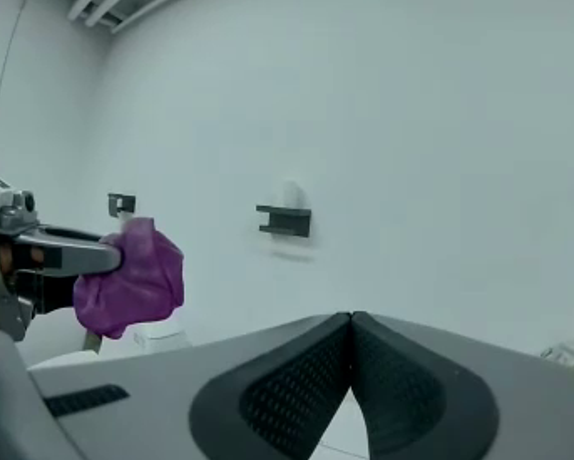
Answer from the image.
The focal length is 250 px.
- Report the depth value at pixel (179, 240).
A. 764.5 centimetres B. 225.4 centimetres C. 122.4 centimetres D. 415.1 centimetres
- C
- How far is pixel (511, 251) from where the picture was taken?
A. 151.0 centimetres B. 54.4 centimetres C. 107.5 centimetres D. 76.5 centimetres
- B
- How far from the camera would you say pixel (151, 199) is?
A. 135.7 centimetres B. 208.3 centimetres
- A
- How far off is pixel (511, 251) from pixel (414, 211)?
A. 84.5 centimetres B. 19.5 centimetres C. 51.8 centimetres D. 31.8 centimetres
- D
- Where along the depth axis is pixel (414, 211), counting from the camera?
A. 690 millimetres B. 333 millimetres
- A
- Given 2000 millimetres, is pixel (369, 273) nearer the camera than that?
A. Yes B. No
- A
